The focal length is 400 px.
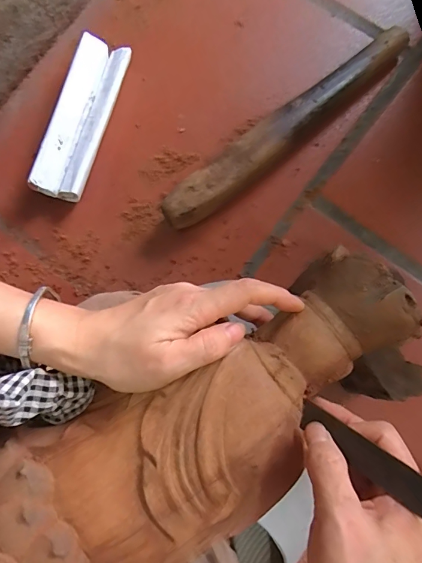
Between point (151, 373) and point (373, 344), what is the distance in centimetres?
15.4

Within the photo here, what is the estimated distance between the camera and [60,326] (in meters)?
0.260

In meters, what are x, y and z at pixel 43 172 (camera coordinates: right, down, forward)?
(-0.205, -0.133, 0.492)

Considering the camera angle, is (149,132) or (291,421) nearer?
(291,421)

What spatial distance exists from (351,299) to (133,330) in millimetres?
146

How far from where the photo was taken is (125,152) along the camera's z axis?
535 millimetres

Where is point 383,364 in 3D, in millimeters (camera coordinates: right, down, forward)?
(153, 73, 357)

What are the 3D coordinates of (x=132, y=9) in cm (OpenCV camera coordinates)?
(-11.5, -39.5, 58.4)

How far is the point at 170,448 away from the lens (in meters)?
0.260

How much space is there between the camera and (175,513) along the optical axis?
0.264 m

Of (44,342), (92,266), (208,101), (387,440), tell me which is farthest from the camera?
(208,101)

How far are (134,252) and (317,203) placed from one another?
24.3cm

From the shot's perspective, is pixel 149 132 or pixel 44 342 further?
pixel 149 132

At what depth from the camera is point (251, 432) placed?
261 mm

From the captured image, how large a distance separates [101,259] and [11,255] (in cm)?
11.7

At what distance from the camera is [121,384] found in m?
0.253

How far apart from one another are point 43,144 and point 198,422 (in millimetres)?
399

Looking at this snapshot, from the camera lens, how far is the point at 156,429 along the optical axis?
26.4 cm

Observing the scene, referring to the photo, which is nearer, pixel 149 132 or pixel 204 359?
pixel 204 359

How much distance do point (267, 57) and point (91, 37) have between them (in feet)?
0.784

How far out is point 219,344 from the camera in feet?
0.840

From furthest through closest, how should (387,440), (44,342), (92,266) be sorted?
(92,266) > (44,342) > (387,440)

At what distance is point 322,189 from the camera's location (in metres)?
0.523
